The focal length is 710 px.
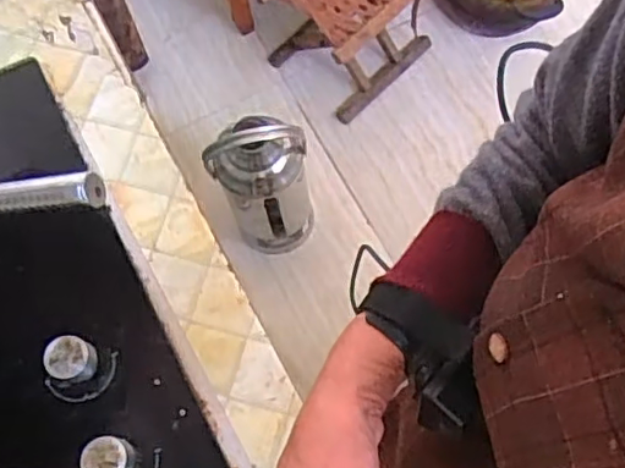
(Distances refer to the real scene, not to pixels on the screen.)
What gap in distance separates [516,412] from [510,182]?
0.141 meters

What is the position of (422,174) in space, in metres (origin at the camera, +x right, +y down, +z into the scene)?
(0.246, -0.131, 1.574)

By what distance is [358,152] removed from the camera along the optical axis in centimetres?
159.4

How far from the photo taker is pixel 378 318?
39.5cm

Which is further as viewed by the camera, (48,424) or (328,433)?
(48,424)

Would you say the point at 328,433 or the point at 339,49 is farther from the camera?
the point at 339,49

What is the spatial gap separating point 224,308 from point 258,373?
6.7 cm

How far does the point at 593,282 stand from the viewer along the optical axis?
0.878 ft

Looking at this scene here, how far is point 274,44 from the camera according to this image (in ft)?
5.479

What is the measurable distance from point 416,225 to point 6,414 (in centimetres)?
106.4

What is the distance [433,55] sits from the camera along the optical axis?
5.411 feet

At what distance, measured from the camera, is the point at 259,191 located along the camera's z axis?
121.4 cm

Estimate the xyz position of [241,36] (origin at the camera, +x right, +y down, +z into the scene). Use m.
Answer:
(-0.165, -0.470, 1.747)

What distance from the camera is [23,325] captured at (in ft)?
2.145

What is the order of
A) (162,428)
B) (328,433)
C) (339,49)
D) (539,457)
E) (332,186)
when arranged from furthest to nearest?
(332,186), (339,49), (162,428), (328,433), (539,457)

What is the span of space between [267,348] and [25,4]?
0.451 meters

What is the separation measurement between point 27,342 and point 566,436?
1.673ft

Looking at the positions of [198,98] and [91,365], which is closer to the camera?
[91,365]

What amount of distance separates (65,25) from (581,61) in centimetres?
58.4

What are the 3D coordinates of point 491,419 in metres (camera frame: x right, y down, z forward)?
(0.090, 0.094, 0.351)

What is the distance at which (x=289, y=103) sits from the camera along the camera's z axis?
5.360 ft

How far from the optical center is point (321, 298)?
4.930 ft

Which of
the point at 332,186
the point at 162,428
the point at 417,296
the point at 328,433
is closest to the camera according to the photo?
the point at 328,433
